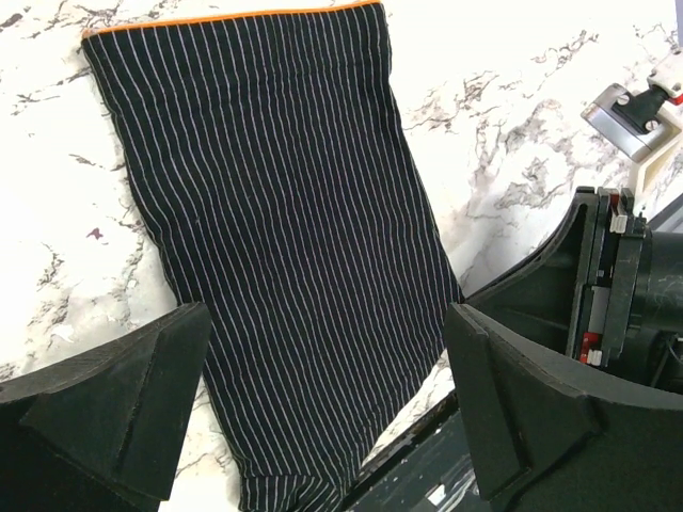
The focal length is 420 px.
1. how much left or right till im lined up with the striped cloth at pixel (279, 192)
Left 3.0 centimetres.
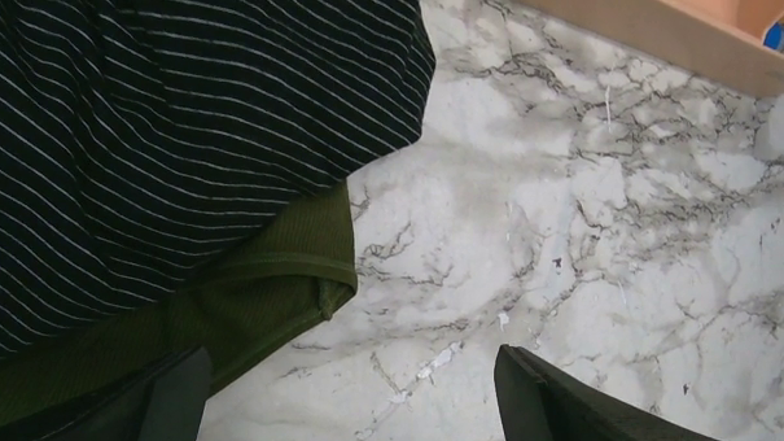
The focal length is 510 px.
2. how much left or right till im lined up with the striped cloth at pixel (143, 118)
Left 6.0 centimetres.
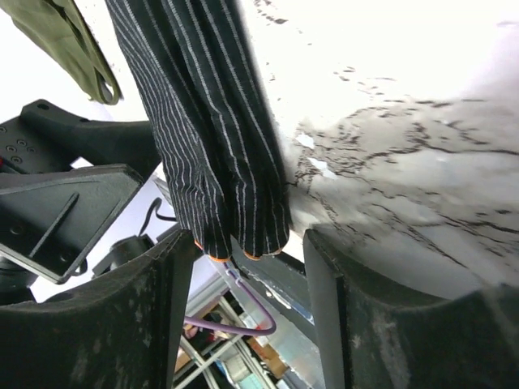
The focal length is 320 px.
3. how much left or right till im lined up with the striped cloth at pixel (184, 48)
Left 1.9 centimetres.
